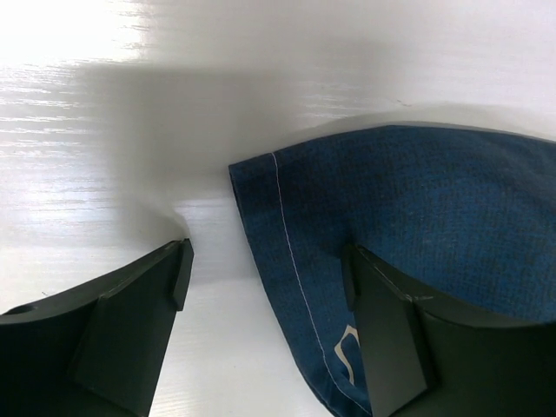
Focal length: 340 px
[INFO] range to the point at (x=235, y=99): 119 millimetres
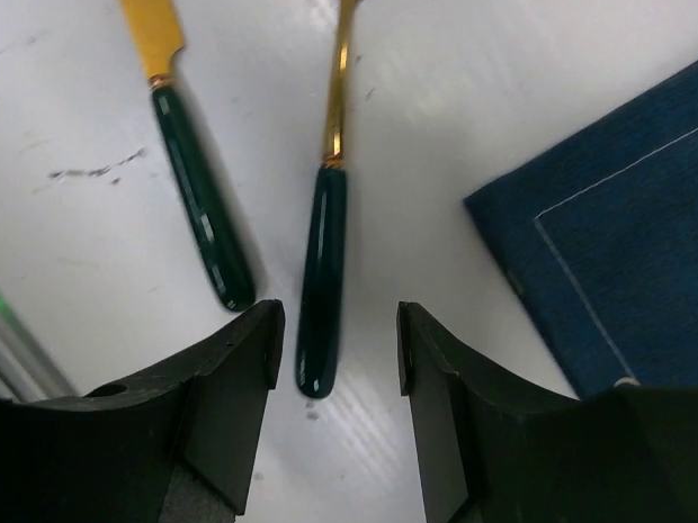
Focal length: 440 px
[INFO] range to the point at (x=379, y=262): 160 millimetres
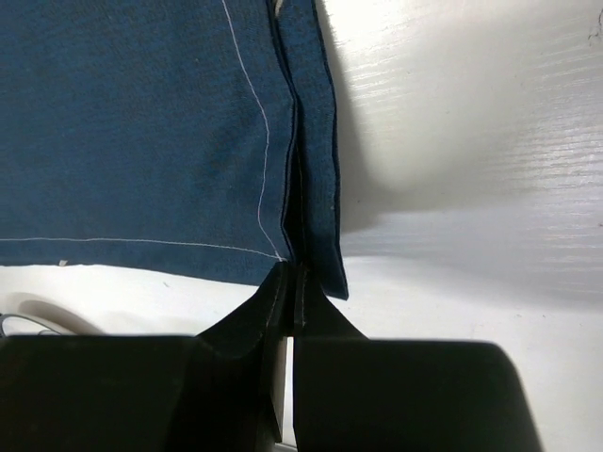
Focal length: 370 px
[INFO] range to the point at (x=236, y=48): 129 millimetres
